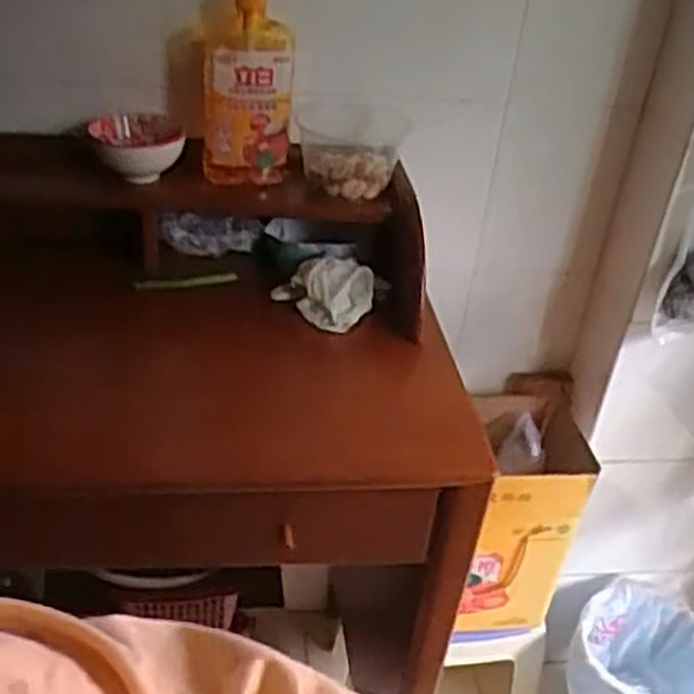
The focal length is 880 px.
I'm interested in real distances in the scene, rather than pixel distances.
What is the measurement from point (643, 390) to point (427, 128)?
24.32 inches

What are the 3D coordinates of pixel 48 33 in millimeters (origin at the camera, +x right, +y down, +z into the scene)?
(-350, -367, 1030)

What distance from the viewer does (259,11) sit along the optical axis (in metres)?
0.98

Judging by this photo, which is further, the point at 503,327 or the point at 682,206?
the point at 503,327

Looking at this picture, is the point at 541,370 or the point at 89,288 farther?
the point at 541,370

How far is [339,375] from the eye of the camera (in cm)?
103.1

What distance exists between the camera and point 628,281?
129.6cm

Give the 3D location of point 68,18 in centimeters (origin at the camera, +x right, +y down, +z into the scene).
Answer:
(-32.2, -37.9, 101.5)

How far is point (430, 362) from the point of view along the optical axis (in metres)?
0.97

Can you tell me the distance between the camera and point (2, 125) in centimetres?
109.0

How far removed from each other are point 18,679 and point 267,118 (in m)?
0.88

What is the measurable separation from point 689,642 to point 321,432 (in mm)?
787

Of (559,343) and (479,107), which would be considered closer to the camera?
(479,107)

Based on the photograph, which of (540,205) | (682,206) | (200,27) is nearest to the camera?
(200,27)

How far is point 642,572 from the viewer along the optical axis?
4.859 ft

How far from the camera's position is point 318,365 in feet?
3.42

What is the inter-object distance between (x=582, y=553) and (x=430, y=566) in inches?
26.78

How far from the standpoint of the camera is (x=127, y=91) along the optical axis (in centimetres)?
108.3

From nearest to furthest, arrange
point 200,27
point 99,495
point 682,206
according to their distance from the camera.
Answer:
point 99,495 → point 200,27 → point 682,206

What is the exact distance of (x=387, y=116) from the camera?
108.4 cm

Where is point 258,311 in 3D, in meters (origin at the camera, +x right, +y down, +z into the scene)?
(-0.108, -0.043, 1.073)

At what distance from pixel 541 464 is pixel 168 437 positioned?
57.5 cm

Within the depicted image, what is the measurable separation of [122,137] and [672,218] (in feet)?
2.36
